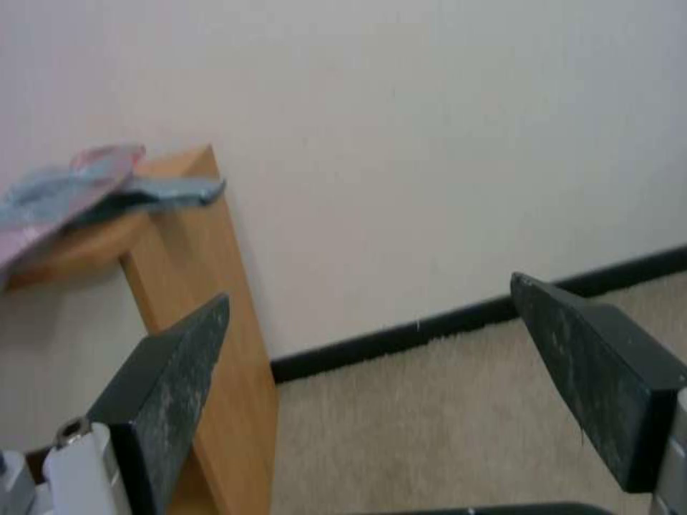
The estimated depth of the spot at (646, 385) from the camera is 7.3 centimeters.
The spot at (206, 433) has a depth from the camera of 42.6 centimeters.
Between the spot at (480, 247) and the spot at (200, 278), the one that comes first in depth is the spot at (200, 278).
